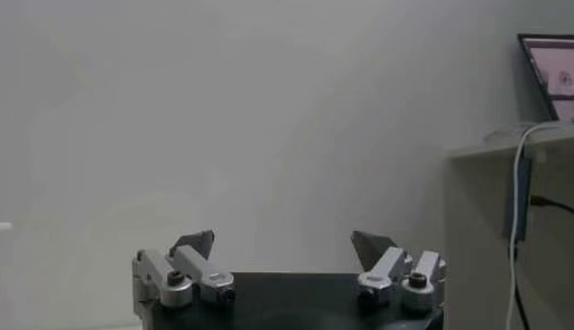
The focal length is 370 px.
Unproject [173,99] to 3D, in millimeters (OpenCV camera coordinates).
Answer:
(-213, -122, 669)

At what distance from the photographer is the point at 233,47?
71.2 centimetres

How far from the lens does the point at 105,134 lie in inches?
24.66

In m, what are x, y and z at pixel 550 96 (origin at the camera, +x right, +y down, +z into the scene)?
(0.620, -0.162, 0.884)

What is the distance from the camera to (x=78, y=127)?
616 millimetres

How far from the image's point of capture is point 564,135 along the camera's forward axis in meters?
0.578

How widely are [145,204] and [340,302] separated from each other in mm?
563

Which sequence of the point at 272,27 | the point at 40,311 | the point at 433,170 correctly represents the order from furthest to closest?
1. the point at 433,170
2. the point at 272,27
3. the point at 40,311

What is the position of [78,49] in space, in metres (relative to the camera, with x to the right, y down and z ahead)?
(-0.376, -0.208, 0.629)

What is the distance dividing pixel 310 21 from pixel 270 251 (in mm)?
481

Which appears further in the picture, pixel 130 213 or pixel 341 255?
pixel 341 255

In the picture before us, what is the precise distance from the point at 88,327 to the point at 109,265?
102mm

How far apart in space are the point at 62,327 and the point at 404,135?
2.451ft

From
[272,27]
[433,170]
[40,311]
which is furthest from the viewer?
[433,170]

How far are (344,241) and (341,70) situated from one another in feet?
1.174

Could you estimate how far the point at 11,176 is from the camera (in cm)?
58.6

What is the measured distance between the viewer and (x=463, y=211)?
0.851 meters

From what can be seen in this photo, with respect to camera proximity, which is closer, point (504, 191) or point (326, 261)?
point (326, 261)

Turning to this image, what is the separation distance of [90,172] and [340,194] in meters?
0.476

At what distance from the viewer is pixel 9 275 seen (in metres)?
0.577

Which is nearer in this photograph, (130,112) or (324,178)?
(130,112)

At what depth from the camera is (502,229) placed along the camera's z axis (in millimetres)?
876

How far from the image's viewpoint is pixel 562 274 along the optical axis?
911 mm
